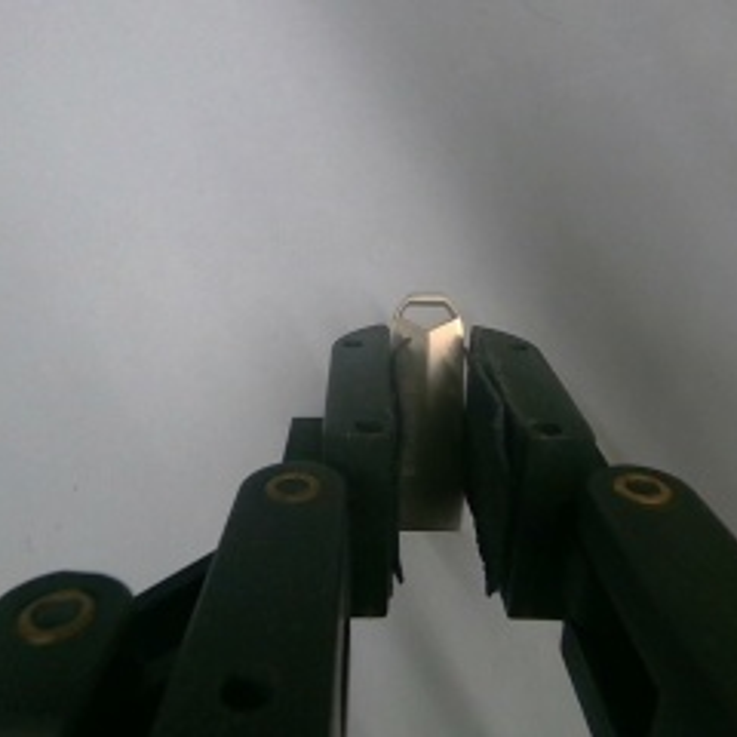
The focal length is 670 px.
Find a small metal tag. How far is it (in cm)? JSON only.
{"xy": [425, 345], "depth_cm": 9.3}
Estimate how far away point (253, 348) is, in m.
0.13
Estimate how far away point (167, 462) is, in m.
0.13
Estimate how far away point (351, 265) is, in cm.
13.1
